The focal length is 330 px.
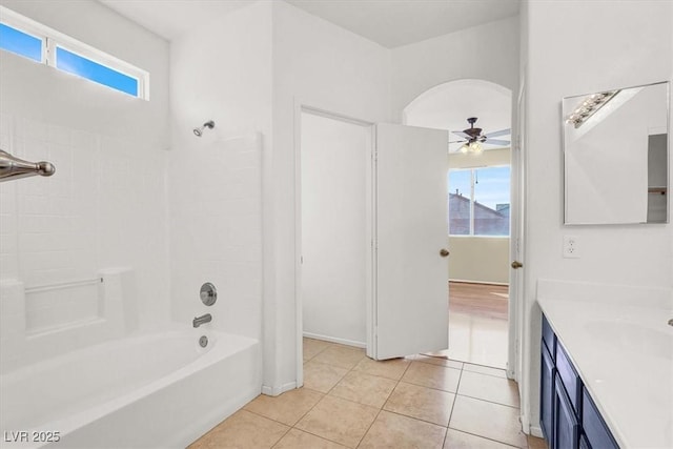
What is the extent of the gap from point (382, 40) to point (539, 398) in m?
3.00

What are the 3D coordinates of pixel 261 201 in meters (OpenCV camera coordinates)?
(-0.56, -0.17, 2.46)

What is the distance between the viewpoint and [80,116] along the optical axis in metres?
2.38

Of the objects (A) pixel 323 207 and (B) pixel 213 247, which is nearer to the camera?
(B) pixel 213 247

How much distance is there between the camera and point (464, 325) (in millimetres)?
4027

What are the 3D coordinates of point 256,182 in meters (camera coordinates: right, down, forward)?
(-0.59, -0.31, 2.45)

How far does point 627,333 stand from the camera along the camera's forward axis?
140 cm

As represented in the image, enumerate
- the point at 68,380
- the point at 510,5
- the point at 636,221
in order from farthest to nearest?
the point at 510,5
the point at 68,380
the point at 636,221

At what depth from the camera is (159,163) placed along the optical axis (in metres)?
2.88

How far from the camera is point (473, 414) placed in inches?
86.0

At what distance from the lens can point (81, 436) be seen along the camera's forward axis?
4.64 feet

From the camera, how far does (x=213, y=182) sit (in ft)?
8.65

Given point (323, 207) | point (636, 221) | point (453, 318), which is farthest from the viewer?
point (453, 318)

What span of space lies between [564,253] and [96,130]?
3.22 metres

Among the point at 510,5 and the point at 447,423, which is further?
the point at 510,5

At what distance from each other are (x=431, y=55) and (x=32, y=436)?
11.8ft

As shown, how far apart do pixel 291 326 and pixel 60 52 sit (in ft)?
8.40

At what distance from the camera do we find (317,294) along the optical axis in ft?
11.8

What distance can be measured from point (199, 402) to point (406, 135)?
257 cm

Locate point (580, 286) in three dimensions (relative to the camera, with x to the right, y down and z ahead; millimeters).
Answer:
(1297, 329, 1763)

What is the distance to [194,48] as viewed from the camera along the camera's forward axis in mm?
2812

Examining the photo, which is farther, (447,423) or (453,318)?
(453,318)

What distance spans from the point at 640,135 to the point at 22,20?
11.9ft
